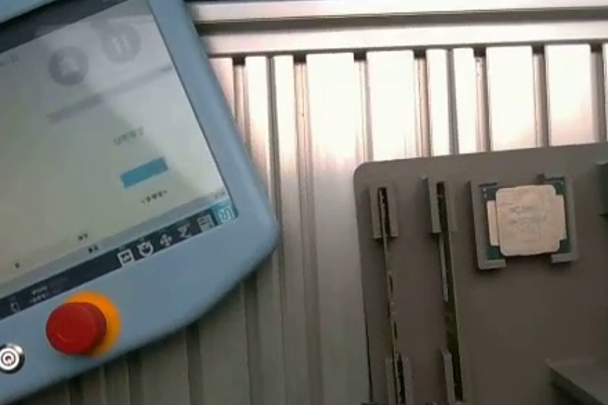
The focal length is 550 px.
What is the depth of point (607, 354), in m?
0.358
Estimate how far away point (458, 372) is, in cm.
33.7
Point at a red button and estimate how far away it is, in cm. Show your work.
Position in the image: (76, 325)
Endpoints: (46, 328), (105, 328)
Apparent size = 105 - 46 = 59 px
Actual size ~ 3.0 cm
Depth = focal length * actual size / apparent size = 550 * 3.0 / 59 = 28.0 cm
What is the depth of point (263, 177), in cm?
35.9
